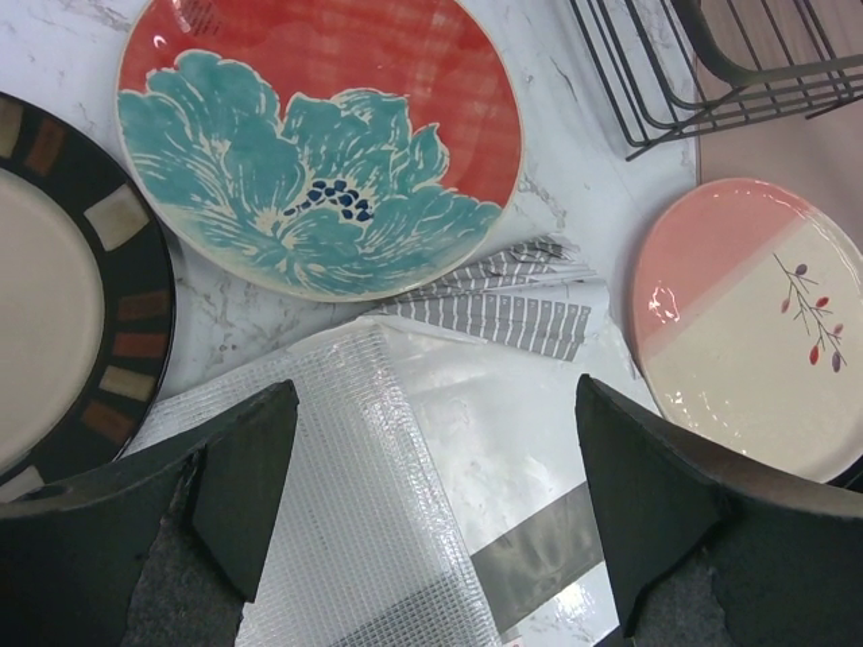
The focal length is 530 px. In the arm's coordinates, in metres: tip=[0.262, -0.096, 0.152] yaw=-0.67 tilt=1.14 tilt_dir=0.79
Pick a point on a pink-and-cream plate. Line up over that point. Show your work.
Pink-and-cream plate: at (747, 303)
Going straight down, the gripper lands at: (380, 420)
Error right in the picture ~ 0.250 m
Error up in the picture ~ 0.082 m
Picture right, in the arm's axes = (cos(yaw), sin(yaw)) = (cos(-0.67), sin(-0.67)) = (0.784, -0.621)
Picture up, in the arm's axes = (-sin(yaw), cos(yaw)) = (0.621, 0.784)
Move = error right * picture right + error up * picture up = 0.250 * (0.784, -0.621) + 0.082 * (0.621, 0.784) = (0.247, -0.091) m
Target = tip + move = (0.262, -0.096) + (0.247, -0.091) = (0.509, -0.187) m
Distance to move = sqrt(0.247**2 + (-0.091)**2) = 0.263 m
Lined up to begin with (within 0.02 m)? 0.263 >= 0.02, so no
